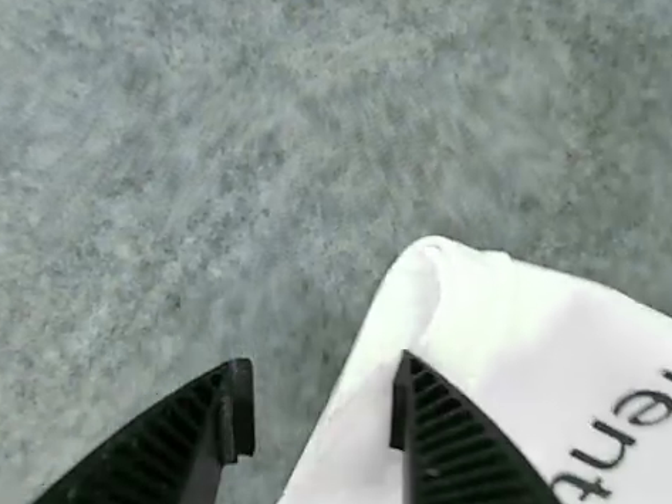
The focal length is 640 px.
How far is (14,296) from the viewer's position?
5.10 inches

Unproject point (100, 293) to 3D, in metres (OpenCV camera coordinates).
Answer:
(-0.050, 0.009, 0.133)

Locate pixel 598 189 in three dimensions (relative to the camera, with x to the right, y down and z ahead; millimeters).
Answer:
(57, -13, 147)

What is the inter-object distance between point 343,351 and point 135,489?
2.48 inches

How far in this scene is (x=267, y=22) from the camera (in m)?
0.127

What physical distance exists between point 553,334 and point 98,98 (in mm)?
102

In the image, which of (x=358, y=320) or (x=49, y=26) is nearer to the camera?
(x=49, y=26)

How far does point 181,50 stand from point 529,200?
79 mm

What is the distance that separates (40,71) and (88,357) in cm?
5.9

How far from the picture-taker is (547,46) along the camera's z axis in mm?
139

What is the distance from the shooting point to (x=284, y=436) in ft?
0.478

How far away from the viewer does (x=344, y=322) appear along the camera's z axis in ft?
0.469

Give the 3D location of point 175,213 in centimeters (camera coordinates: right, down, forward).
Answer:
(-3.3, -0.8, 13.2)

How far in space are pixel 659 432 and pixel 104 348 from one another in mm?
117

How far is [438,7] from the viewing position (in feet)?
0.436

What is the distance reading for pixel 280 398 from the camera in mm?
144

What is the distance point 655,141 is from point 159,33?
10.6 cm

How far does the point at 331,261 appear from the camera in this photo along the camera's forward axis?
13.9cm

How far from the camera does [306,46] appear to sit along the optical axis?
129 mm
